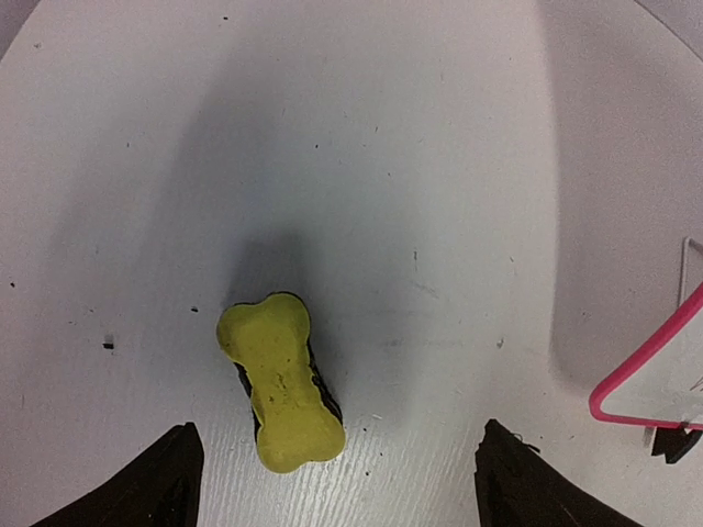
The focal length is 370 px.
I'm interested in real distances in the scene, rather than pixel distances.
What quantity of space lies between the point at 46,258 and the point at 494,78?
0.870 feet

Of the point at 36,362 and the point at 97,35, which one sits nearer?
the point at 36,362

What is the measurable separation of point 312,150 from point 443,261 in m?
0.081

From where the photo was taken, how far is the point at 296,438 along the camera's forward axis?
0.136m

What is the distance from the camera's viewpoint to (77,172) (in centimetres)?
15.3

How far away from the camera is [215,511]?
0.143 meters

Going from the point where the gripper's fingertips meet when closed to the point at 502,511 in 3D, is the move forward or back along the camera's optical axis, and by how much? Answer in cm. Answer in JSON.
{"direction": "back", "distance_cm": 1.8}

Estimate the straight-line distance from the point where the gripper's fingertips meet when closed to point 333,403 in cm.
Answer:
6.2

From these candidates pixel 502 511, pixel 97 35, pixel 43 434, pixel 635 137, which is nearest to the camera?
pixel 502 511

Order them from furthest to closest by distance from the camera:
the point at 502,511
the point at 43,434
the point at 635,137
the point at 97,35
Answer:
the point at 635,137 > the point at 97,35 > the point at 43,434 > the point at 502,511

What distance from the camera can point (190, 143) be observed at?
0.537 feet

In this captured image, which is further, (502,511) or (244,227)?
(244,227)

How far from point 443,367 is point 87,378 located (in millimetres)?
170

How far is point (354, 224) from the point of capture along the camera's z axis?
170 millimetres

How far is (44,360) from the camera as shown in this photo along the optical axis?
0.139m

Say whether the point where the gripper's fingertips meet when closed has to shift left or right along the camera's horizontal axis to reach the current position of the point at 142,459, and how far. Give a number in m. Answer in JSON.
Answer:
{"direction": "left", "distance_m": 0.046}

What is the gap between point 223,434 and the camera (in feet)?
0.489

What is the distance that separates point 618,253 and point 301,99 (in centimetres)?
21.0

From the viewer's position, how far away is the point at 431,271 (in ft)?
0.565

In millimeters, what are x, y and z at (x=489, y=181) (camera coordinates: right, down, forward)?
(77, -39, 183)

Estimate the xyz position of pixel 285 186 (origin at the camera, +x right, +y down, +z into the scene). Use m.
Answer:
(-0.026, -0.032, 0.168)

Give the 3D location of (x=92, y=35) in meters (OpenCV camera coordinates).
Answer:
(-0.150, -0.133, 0.163)

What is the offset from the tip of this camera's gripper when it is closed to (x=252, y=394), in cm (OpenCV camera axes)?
(-3.5, 0.1, 4.1)

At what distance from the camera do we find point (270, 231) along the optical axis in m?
0.164

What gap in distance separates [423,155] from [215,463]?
7.02 inches

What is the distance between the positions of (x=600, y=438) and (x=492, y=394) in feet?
0.316

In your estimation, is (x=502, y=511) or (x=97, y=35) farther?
(x=97, y=35)
